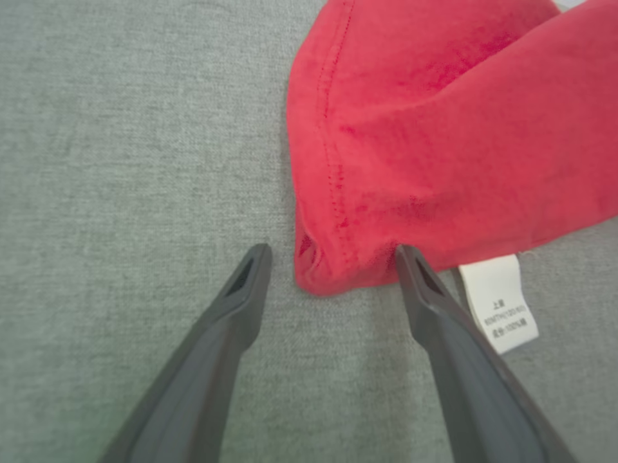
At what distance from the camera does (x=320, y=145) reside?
110mm

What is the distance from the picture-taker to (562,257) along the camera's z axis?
0.394 feet

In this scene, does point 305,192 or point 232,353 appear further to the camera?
point 305,192

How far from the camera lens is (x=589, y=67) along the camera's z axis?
0.386 feet

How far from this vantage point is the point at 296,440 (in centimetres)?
8.5

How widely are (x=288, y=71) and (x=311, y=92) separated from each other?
0.074ft

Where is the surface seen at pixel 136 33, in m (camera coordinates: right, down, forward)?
(-0.071, -0.082, 0.128)

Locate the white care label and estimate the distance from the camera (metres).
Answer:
[499, 301], 0.106 metres

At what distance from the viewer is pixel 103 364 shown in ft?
0.26

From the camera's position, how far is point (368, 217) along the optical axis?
10.3 cm

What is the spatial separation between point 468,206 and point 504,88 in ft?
0.17

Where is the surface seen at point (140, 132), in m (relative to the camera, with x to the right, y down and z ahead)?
(-0.057, -0.034, 0.107)

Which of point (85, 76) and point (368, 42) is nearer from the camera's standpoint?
point (85, 76)

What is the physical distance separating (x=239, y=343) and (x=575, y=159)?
14.4cm

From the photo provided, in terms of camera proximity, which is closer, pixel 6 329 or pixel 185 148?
pixel 6 329

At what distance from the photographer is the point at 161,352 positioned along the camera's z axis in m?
0.08

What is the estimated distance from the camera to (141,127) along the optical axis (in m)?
0.11

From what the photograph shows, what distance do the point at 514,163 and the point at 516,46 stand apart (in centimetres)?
5.2
